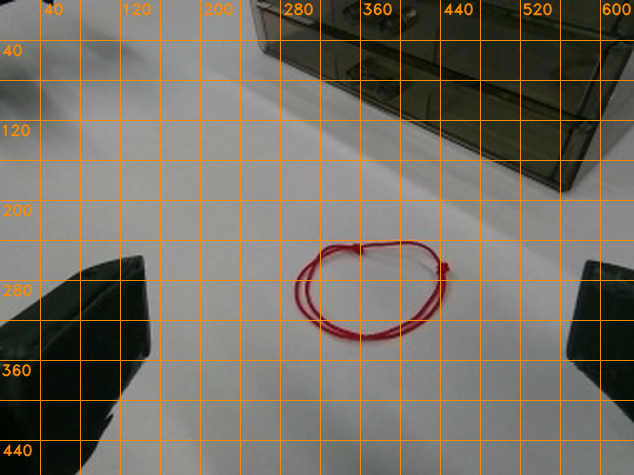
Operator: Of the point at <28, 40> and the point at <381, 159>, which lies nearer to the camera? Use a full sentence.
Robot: Of the point at <381, 159> and the point at <28, 40>, the one nearer the lens is the point at <381, 159>.
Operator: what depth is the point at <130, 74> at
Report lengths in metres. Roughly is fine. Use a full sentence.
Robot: The depth of the point at <130, 74> is 0.33m.
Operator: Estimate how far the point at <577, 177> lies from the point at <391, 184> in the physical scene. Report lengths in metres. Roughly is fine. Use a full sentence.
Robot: Taking depth into account, the point at <391, 184> and the point at <577, 177> are 0.08m apart.
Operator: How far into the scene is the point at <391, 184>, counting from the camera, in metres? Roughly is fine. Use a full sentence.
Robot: The scene depth at the point at <391, 184> is 0.22m.
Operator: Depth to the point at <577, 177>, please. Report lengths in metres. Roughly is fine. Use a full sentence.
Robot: Measured from the camera, the point at <577, 177> is 0.19m away.
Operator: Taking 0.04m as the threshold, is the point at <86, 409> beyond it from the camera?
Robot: Yes.
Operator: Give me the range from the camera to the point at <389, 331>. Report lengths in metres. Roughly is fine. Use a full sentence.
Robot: Seen from the camera, the point at <389, 331> lies at a depth of 0.16m.
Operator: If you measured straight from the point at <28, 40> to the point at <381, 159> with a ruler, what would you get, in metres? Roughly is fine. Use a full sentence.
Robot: Going straight from the point at <28, 40> to the point at <381, 159> covers 0.38m.
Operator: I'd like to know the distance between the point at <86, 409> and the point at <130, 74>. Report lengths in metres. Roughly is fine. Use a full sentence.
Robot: The actual distance between the point at <86, 409> and the point at <130, 74> is close to 0.32m.
